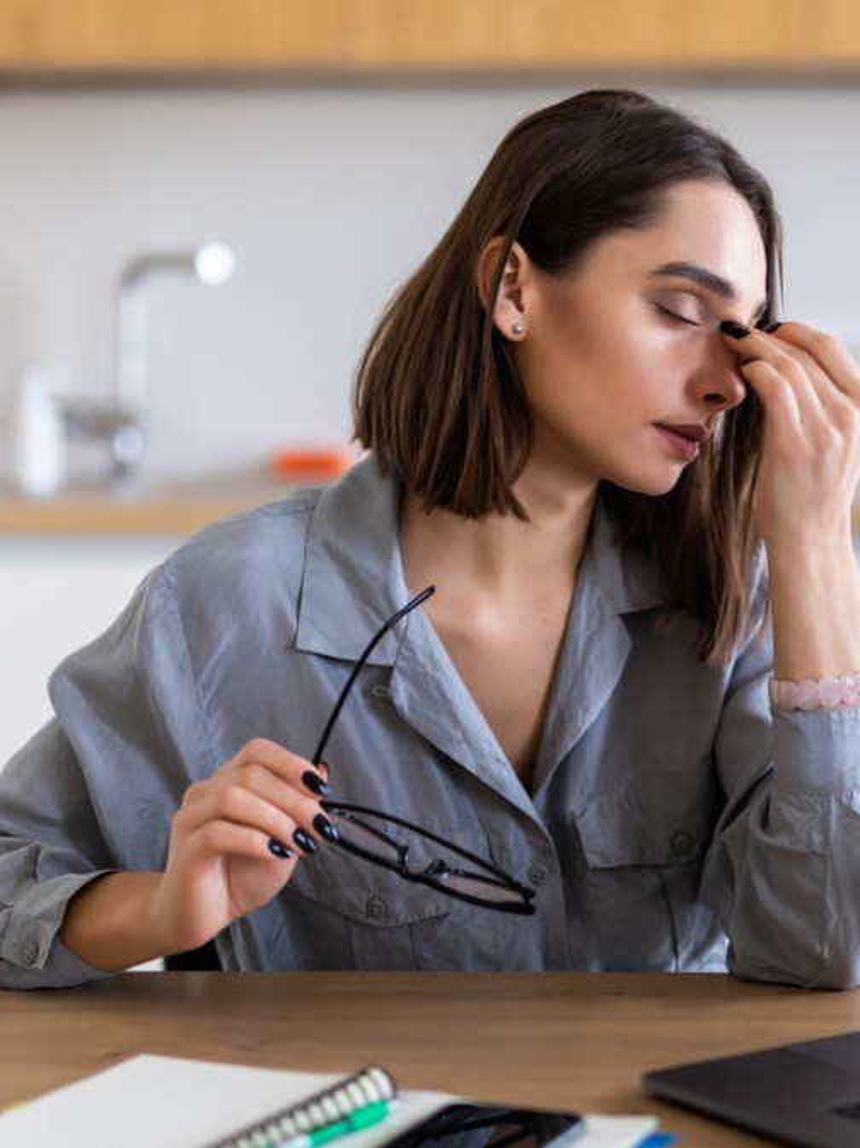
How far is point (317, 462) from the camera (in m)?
3.350
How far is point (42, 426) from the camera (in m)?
3.143
